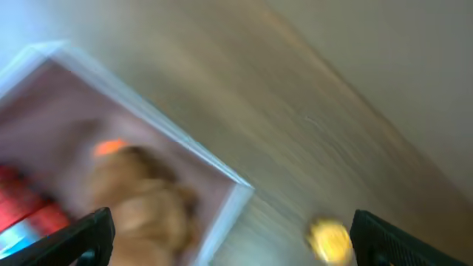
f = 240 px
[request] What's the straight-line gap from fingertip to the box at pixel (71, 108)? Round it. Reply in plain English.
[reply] My estimate: 24 cm.
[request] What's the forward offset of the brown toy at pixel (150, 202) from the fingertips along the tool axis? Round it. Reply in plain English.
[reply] It's 8 cm.
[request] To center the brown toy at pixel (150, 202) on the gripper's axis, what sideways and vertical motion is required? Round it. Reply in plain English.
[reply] It's 7 cm left and 6 cm down.
